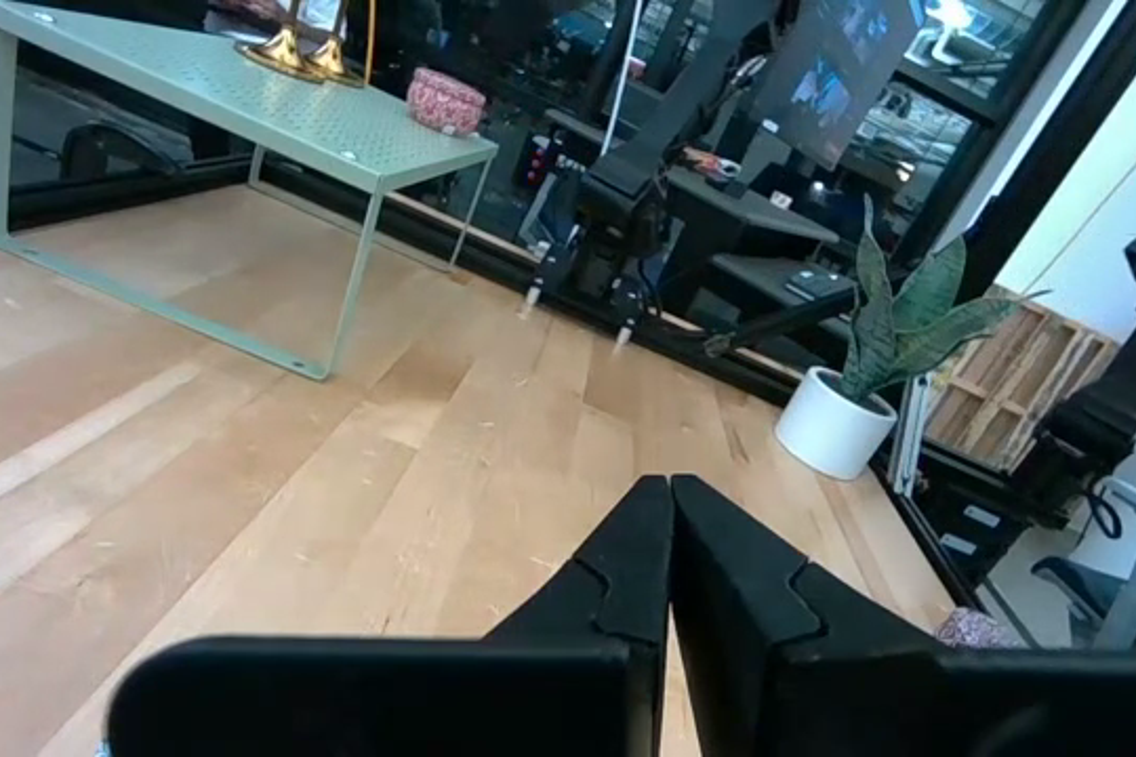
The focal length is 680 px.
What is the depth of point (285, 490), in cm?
32.8
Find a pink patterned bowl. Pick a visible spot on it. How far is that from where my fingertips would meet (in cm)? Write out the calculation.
Where the fingertips would meet: pixel (664, 504), depth ~ 11.0 cm
Pink patterned bowl: pixel (449, 101), depth ~ 56.7 cm
Forward = object depth - fingertip depth = 56.7 - 11.0 = 45.7 cm
Right of the fingertips ~ -13.7 cm
Down from the fingertips ~ -25.6 cm
Distance = sqrt(forward**2 + right**2 + down**2) = sqrt(45.7**2 + (-13.7)**2 + (-25.6)**2) = 54.1 cm
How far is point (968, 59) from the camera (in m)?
1.212
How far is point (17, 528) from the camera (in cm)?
25.1
